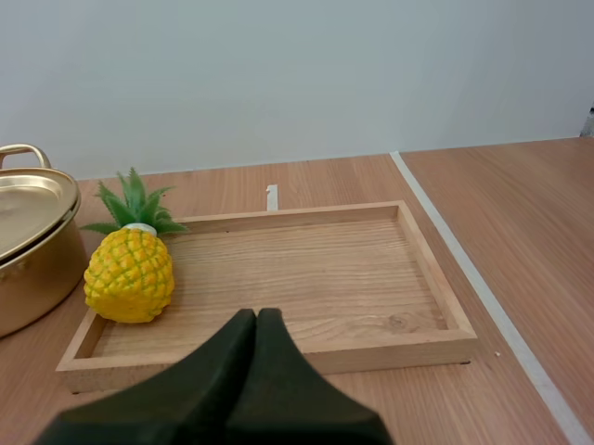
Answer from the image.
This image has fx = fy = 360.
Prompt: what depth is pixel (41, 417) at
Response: It's about 0.221 metres away.

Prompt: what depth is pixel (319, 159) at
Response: It's about 0.479 metres away.

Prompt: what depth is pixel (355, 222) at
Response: It's about 0.345 metres away.

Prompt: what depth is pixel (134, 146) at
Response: It's about 0.454 metres away.

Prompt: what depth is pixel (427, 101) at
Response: It's about 0.443 metres away.

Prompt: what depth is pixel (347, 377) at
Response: It's about 0.228 metres away.

